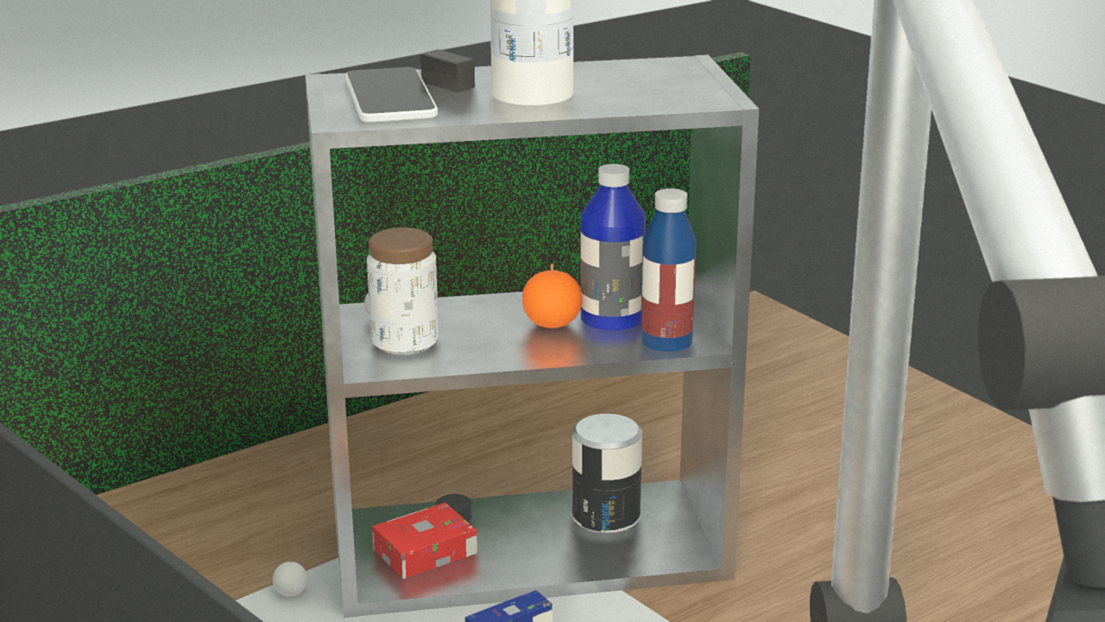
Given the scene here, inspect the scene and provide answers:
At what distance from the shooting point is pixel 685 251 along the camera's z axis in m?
1.553

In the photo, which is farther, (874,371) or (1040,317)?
(874,371)

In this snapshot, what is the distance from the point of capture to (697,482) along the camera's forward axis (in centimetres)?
177.0

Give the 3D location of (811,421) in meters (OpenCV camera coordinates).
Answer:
(0.318, 0.135, 2.013)

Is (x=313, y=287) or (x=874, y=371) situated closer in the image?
(x=874, y=371)

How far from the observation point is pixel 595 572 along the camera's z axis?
1.683m

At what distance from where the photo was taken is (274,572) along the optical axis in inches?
65.40

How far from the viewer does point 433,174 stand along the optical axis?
2.035 m

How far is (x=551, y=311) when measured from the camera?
161.1cm

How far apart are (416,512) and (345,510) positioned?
0.158 m

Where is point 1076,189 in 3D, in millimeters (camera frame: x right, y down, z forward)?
(1664, -385, 5207)

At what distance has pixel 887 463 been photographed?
4.215ft

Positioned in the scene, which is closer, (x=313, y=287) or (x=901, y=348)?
(x=901, y=348)

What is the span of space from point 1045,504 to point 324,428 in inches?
33.44

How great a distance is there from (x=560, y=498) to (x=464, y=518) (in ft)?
0.377

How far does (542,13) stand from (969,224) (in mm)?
3692

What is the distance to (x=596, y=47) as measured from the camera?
266.25 inches
